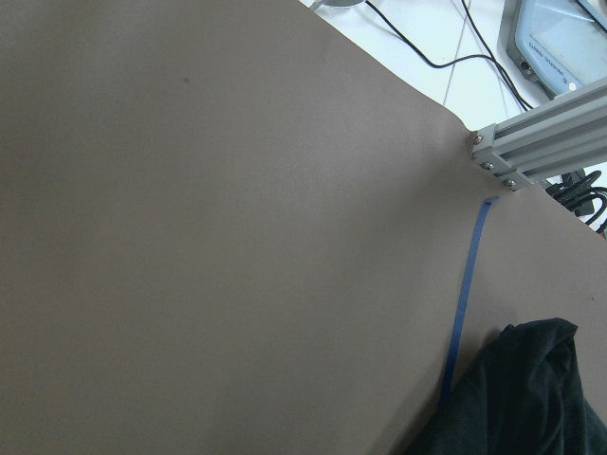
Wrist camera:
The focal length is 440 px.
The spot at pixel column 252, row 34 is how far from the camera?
322 millimetres
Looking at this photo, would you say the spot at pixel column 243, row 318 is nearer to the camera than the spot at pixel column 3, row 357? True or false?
False
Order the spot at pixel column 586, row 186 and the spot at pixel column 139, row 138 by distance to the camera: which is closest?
The spot at pixel column 139, row 138
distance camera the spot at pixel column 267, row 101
318 millimetres
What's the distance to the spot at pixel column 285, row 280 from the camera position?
301 millimetres
